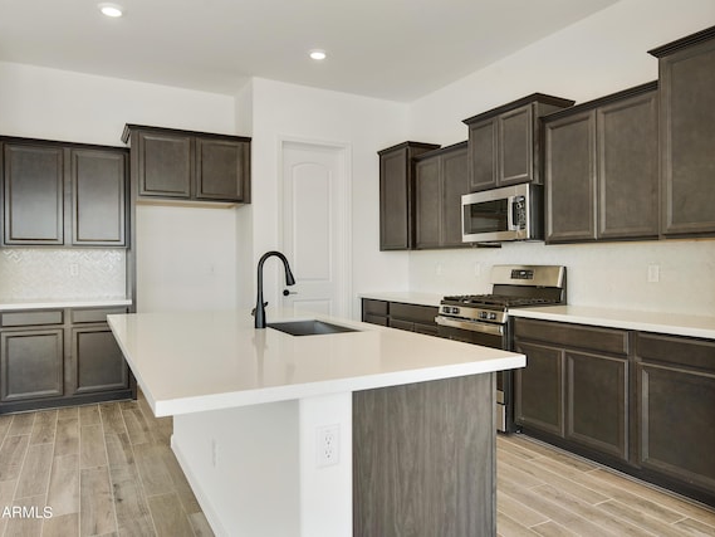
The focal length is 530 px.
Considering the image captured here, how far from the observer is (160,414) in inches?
48.5

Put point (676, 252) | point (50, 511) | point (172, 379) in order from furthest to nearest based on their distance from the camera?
point (676, 252), point (50, 511), point (172, 379)

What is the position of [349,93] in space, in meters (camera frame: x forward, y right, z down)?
(5.49, -0.08, -1.79)

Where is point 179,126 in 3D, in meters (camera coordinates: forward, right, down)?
(5.27, -1.75, -1.39)

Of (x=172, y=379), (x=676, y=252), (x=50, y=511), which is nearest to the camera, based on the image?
(x=172, y=379)

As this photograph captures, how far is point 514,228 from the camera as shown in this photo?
12.5 ft

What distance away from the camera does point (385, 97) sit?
5641mm

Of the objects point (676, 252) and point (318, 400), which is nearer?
point (318, 400)

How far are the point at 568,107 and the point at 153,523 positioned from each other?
3.64 m

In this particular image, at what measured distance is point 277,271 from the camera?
16.8 feet

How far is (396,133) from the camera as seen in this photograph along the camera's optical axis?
19.2 feet

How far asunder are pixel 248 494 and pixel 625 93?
9.69 ft

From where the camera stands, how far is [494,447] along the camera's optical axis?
1.89 metres

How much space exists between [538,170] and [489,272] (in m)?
1.22

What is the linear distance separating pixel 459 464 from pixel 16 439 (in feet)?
10.8

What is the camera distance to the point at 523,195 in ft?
12.2

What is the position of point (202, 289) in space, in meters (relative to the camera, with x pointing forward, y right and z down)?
(5.39, -1.55, 0.21)

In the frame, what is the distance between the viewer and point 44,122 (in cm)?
475

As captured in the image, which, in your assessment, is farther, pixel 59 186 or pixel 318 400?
pixel 59 186

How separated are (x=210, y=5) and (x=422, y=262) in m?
3.16

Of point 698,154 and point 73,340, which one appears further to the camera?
point 73,340

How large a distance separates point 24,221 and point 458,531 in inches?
167

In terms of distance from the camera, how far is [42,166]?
448cm
